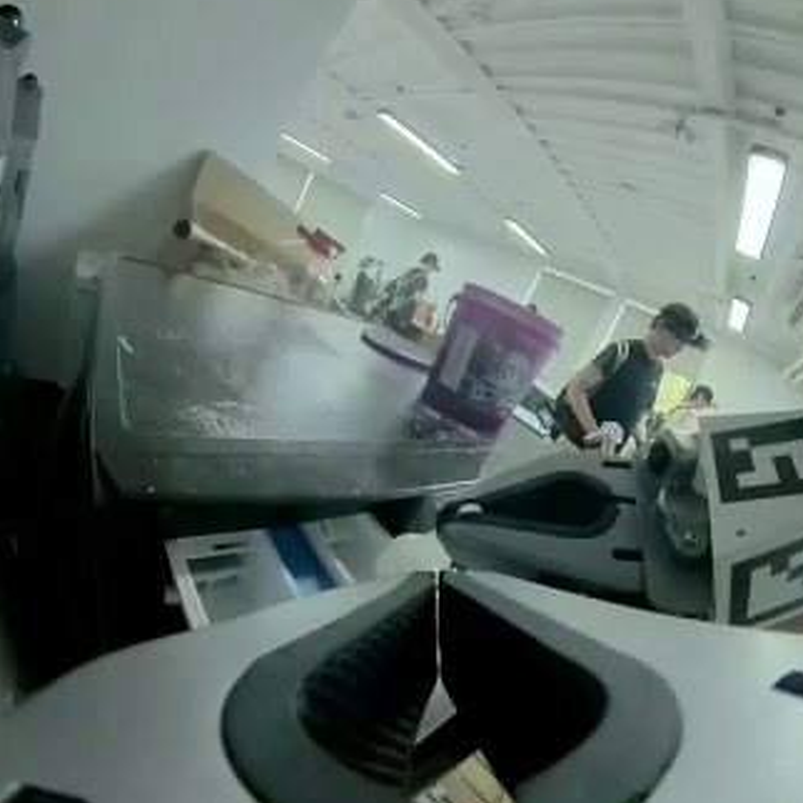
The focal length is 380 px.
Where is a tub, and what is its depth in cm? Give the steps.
Location: (487, 360)
Edges: (444, 344), (530, 383)
Span in the image = √((530 - 444)² + (383 - 344)²) = 94 px
True span ≈ 12.6 cm
Depth = focal length · true span / span in the image = 380 · 12.6 / 94 = 50.9 cm
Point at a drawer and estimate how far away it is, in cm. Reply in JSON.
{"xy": [260, 569], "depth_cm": 21.0}
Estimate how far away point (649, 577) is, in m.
0.141
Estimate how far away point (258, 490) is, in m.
0.193
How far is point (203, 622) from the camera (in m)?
0.150
